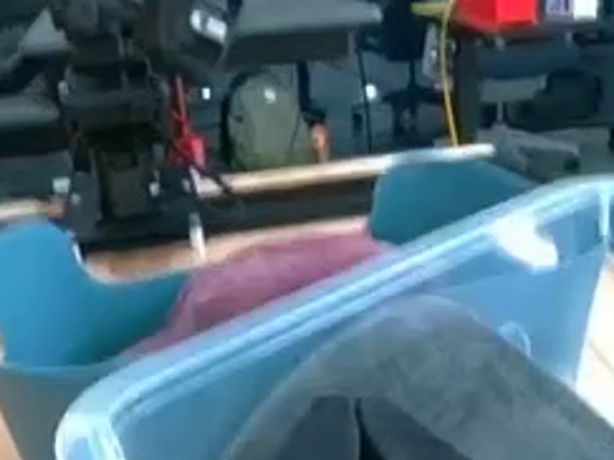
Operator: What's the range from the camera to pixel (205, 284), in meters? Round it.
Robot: 0.37 meters
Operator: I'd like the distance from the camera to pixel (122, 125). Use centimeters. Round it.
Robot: 68 centimeters
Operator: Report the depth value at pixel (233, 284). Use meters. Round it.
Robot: 0.36 meters
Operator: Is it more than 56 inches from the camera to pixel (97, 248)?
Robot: no
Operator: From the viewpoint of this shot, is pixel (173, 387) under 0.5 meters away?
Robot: yes
